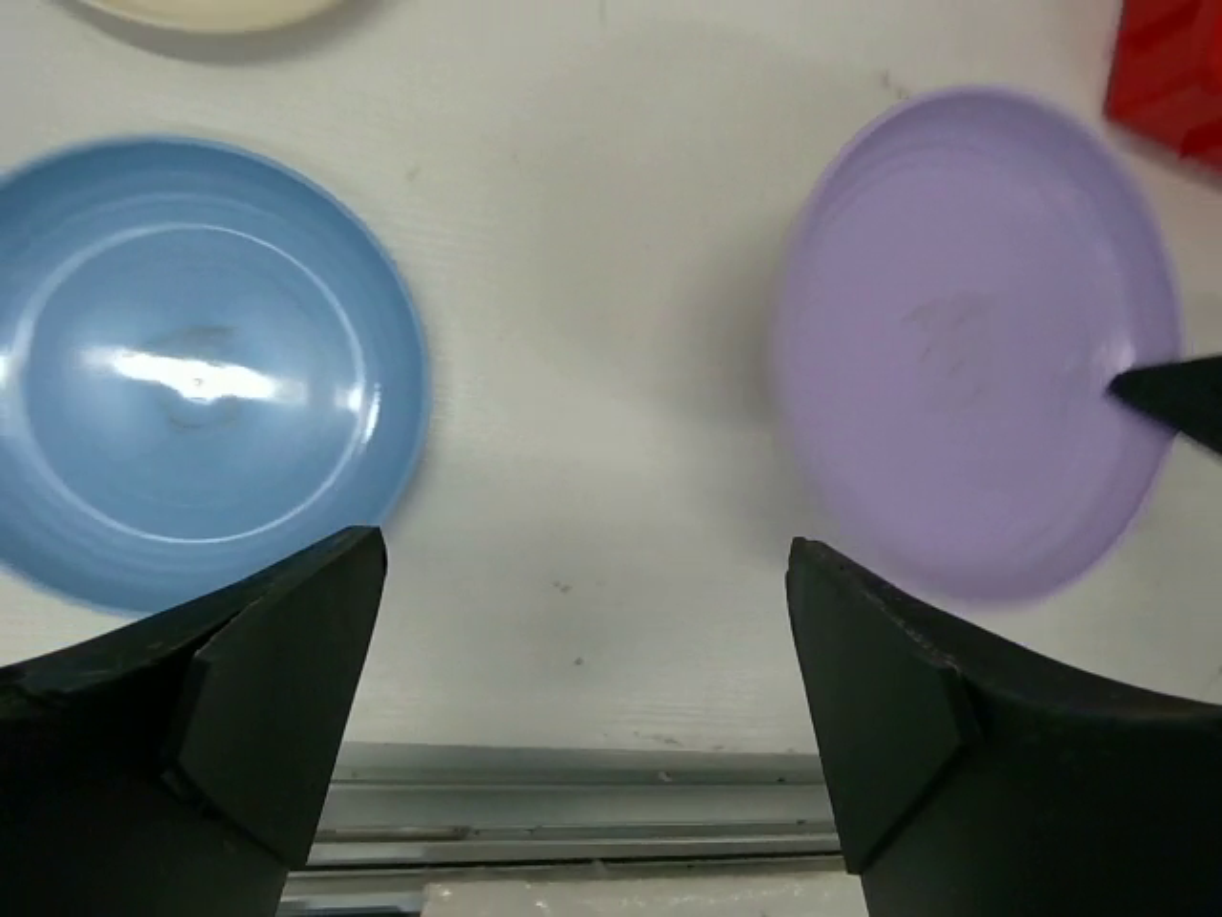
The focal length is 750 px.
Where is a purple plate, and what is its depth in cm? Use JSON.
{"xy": [978, 276], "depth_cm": 29.9}
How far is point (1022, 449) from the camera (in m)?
0.31
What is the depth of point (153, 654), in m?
0.08
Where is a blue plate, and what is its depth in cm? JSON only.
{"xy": [214, 362], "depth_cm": 32.5}
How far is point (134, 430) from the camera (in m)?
0.32
